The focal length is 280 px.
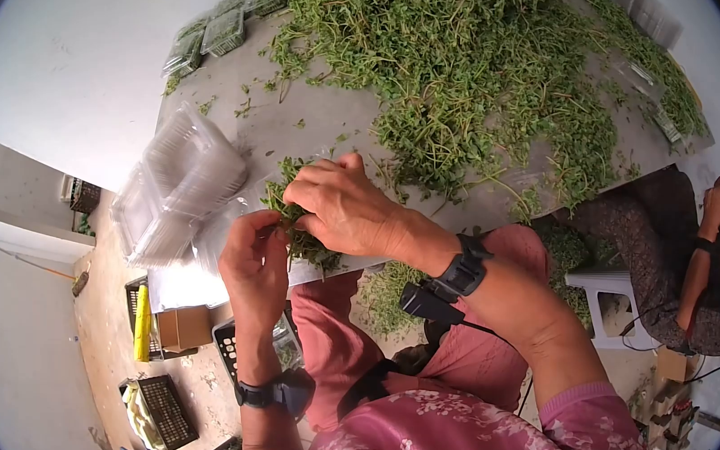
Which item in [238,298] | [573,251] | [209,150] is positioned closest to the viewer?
[238,298]

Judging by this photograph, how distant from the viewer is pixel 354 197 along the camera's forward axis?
0.248 m

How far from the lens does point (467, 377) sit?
33.8 centimetres

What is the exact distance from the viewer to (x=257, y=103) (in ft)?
1.459

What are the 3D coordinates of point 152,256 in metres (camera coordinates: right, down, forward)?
(-0.318, 0.047, 0.335)

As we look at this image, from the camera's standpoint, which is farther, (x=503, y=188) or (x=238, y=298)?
(x=503, y=188)

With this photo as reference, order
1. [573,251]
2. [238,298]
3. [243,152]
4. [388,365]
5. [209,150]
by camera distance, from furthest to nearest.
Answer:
[573,251]
[388,365]
[243,152]
[209,150]
[238,298]

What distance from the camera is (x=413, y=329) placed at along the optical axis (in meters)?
1.040

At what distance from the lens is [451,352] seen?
360 millimetres

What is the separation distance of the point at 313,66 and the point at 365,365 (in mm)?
563

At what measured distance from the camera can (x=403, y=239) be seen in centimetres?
24.1

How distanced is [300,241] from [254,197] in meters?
0.094

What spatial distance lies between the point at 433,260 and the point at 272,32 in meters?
0.592

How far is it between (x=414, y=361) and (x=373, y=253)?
47.8cm

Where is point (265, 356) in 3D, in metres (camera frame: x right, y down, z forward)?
(-0.098, 0.137, 0.251)

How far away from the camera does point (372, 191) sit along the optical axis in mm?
261

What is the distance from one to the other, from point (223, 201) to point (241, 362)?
0.226 metres

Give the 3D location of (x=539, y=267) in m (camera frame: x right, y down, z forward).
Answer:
(0.213, 0.049, 0.275)

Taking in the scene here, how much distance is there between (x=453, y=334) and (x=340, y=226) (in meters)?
0.246

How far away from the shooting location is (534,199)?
0.310 metres

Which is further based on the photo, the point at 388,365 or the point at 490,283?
the point at 388,365

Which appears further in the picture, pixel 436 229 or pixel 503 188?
pixel 503 188

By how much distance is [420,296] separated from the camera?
26.4 cm
